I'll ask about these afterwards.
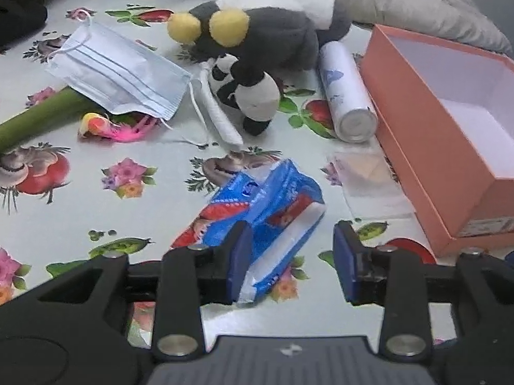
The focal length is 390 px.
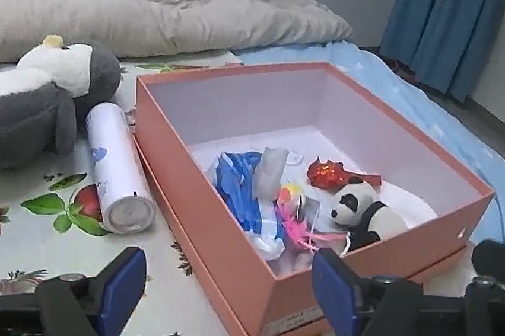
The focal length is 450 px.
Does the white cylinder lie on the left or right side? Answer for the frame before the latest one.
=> Right
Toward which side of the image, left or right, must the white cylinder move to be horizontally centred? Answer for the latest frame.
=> Right
